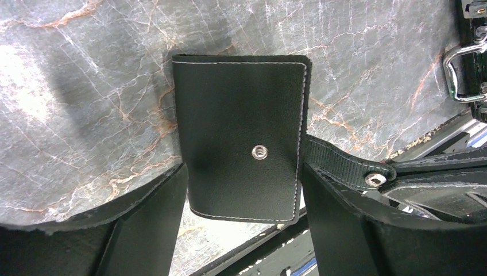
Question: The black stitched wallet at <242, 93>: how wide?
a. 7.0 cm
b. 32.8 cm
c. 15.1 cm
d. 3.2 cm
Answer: a

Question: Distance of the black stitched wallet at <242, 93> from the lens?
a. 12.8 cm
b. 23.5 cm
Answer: a

